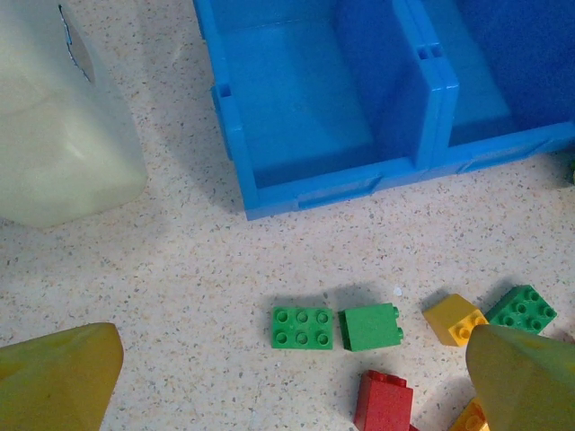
<question>For the yellow brick at (454,318) to switch to the other side of the gripper, must it move right or left in the camera's view? Format: JSON</question>
<answer>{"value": "left"}</answer>
<question>Someone sharing the camera's viewpoint is told to glance toward the yellow brick at (454,318). With 12 o'clock straight ahead, should they glance nearer 9 o'clock or 3 o'clock? Format: JSON</question>
<answer>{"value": "3 o'clock"}</answer>
